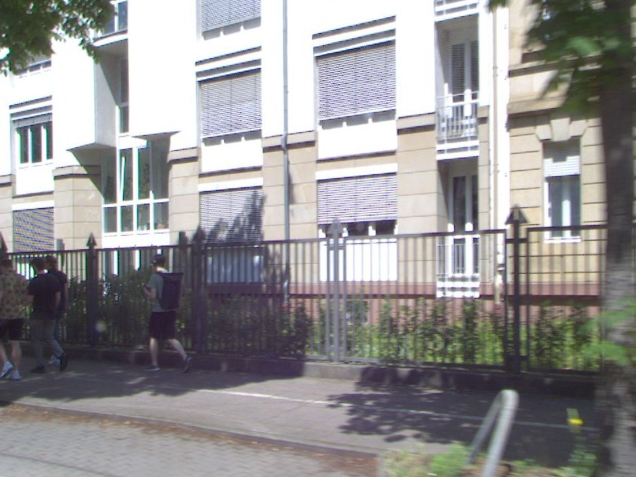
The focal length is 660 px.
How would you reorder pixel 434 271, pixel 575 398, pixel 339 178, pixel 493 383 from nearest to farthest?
1. pixel 575 398
2. pixel 493 383
3. pixel 434 271
4. pixel 339 178

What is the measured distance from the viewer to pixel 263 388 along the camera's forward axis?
8580 mm

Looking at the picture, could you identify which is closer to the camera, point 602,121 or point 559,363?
point 602,121

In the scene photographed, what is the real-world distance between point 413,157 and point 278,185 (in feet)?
12.1

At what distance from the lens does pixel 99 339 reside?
12.0 m

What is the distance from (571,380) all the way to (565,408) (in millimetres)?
760

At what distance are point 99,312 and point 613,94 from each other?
10.1m

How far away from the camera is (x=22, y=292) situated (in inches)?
386

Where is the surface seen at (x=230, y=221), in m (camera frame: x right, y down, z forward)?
(-2.37, -0.42, 17.88)

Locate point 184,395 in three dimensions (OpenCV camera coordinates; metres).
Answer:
(-1.69, 1.91, 8.25)

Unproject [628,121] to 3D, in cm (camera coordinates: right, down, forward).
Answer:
(177, -64, 388)

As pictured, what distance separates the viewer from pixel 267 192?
17261 mm

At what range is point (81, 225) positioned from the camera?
21.0 metres

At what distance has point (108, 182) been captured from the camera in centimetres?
2165

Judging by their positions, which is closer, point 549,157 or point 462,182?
point 549,157

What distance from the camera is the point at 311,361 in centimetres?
1037

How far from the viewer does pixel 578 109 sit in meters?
4.70

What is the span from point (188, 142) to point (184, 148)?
20 cm

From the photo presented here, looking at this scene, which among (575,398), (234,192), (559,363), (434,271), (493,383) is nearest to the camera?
(575,398)

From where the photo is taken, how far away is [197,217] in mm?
18427

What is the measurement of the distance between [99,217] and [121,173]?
1.54 m

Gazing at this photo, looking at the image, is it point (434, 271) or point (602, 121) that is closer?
point (602, 121)

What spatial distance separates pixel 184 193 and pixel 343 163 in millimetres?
5086
